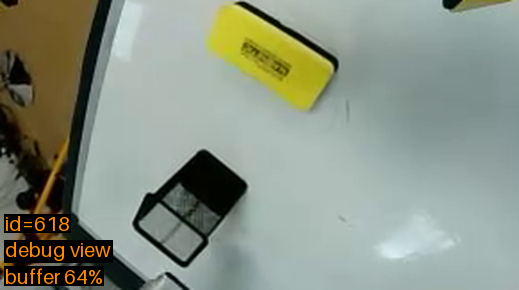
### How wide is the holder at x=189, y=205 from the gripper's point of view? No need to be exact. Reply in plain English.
72 millimetres or so.

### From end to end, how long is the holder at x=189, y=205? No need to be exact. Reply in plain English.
close to 120 millimetres

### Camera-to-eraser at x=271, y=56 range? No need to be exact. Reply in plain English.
Roughly 305 millimetres from the viewpoint.

